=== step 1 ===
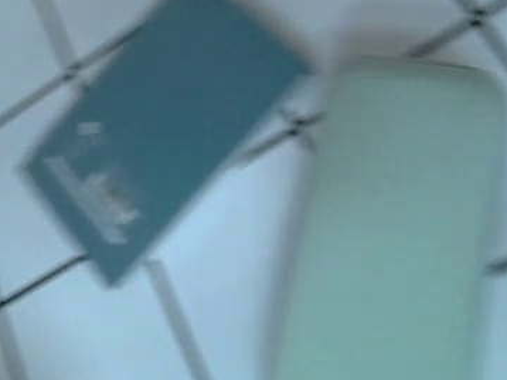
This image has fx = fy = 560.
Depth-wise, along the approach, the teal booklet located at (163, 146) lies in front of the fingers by 18 centimeters.
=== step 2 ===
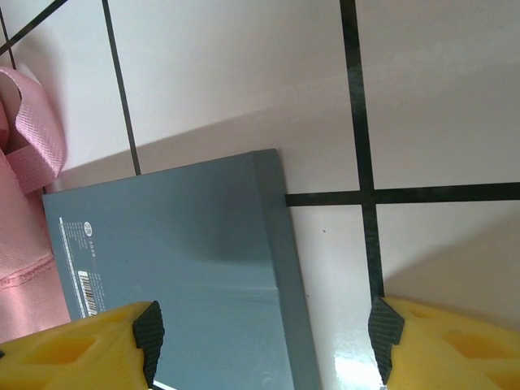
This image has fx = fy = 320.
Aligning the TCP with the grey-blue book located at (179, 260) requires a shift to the left.
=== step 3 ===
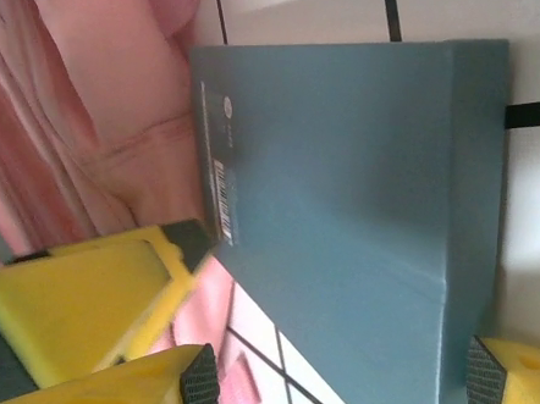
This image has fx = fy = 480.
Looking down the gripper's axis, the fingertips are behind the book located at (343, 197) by 3 centimeters.
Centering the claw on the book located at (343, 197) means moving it 0 centimeters right and 2 centimeters up.
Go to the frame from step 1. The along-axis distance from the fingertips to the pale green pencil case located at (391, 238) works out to 10 centimeters.
